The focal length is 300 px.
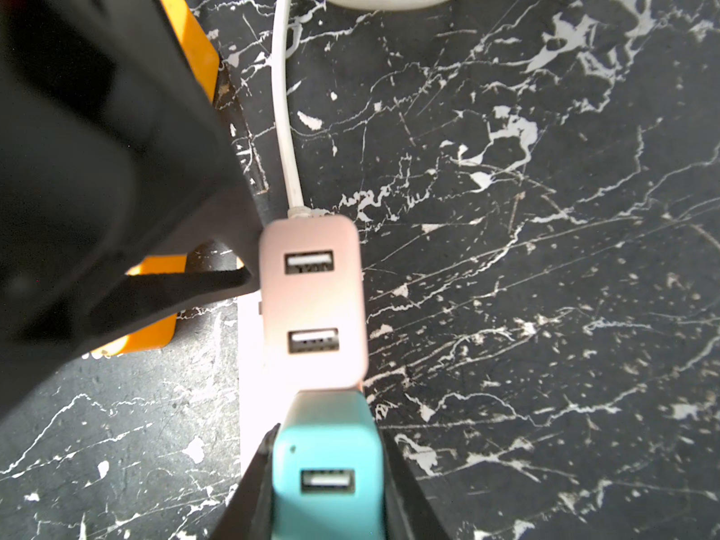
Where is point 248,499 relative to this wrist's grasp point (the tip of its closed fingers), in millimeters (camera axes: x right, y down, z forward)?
(-18, -1, -25)

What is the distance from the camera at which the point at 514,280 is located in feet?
0.496

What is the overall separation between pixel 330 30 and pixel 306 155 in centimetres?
6.7

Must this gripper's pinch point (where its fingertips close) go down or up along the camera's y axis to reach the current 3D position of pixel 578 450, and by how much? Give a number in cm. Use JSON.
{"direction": "down", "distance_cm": 2.3}

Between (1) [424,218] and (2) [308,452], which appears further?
(1) [424,218]

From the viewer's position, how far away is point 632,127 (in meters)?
0.158

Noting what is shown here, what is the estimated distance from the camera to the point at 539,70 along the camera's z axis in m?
0.162

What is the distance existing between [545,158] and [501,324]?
0.257ft

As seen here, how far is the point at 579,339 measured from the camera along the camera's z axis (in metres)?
0.148

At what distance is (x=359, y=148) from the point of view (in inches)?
6.24

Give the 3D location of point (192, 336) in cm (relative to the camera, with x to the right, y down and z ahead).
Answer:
(-8.8, 3.2, 14.9)

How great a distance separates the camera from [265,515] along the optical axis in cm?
6.8

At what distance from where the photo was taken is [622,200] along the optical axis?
155 millimetres

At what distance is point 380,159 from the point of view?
0.518 ft

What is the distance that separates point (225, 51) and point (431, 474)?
232mm

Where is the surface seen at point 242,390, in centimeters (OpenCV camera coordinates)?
(-5.9, 5.7, 14.6)

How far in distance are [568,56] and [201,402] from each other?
0.804ft

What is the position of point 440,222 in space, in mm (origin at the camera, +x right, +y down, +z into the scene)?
(39, -22, 154)

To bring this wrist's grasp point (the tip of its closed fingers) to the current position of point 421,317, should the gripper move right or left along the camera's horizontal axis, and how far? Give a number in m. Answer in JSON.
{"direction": "right", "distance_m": 0.038}

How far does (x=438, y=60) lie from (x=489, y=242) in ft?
0.304

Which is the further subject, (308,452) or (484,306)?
(484,306)

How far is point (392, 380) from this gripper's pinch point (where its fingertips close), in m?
0.057

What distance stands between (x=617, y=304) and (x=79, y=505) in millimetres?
279

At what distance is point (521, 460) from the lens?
0.468 feet
